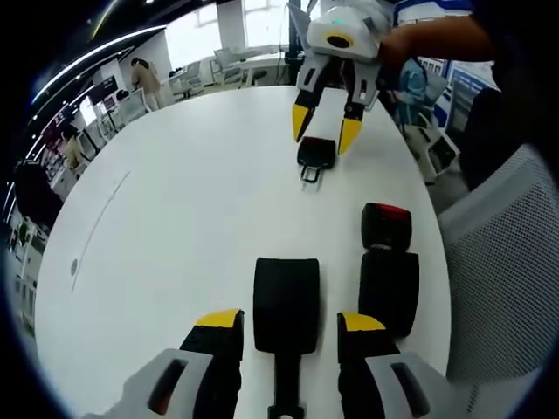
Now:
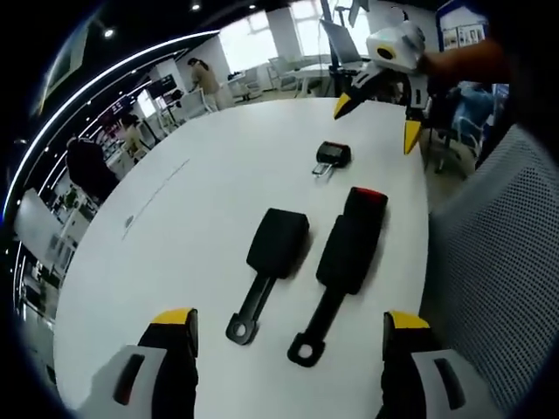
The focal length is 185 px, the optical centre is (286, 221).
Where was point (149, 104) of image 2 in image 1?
[91, 111]
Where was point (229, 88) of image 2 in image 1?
[170, 86]
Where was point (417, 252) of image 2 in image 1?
[437, 267]
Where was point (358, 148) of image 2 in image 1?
hidden
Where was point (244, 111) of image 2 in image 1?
[188, 107]
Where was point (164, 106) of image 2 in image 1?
[104, 111]
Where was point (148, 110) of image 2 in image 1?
[89, 118]
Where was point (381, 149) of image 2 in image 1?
[369, 145]
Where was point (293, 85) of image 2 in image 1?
[237, 76]
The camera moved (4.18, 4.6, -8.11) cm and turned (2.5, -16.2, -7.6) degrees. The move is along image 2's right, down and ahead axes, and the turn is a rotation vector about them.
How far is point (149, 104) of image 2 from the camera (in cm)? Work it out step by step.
Match in image 1: (91, 111)
Lens distortion: too large to triangulate
Depth by eye ≈ 210.1 cm
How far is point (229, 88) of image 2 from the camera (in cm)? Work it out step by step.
Match in image 1: (170, 86)
Lens distortion: too large to triangulate
Depth by eye ≈ 288.9 cm
